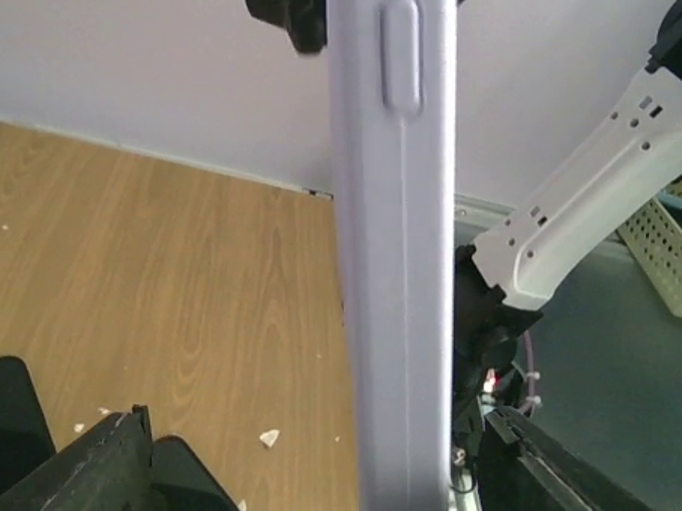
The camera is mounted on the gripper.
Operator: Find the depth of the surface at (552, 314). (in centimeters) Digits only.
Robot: 72.4
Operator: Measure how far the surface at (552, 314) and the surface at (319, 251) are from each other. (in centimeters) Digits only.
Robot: 29.3
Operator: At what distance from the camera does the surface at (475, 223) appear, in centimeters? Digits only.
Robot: 80.5
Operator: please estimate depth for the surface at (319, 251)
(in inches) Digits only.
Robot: 26.3
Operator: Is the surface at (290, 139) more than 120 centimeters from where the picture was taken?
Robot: nope
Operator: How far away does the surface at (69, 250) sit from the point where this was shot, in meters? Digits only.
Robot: 0.551
